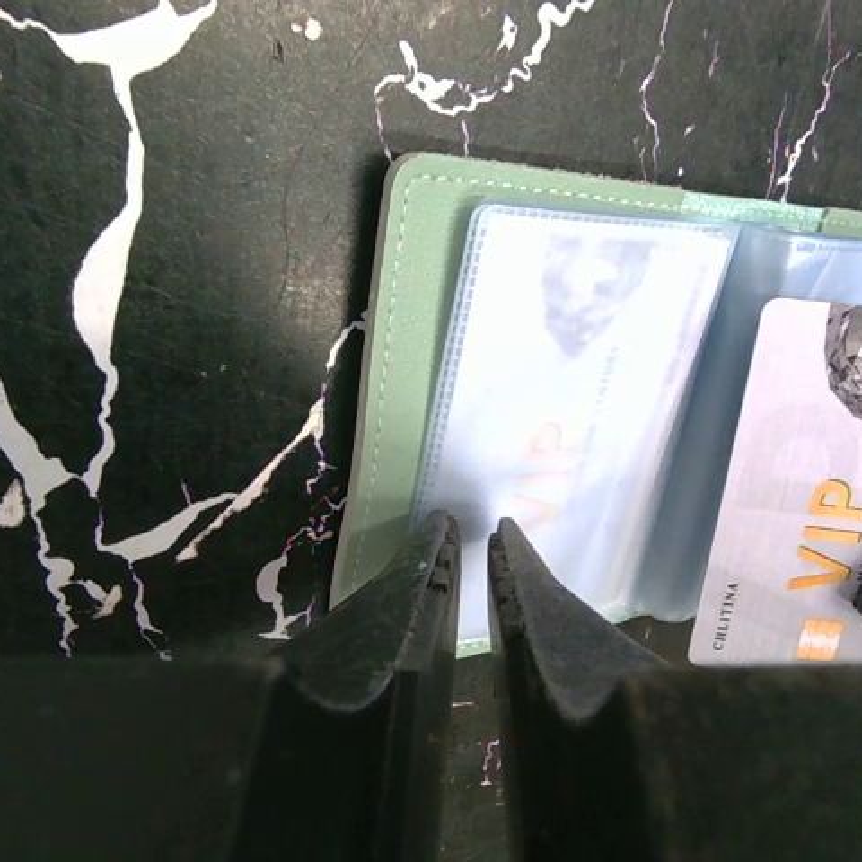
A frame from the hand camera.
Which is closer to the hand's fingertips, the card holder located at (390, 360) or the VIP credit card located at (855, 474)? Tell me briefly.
Looks like the card holder.
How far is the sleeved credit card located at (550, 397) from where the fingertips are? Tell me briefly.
My estimate: 3.0 cm.
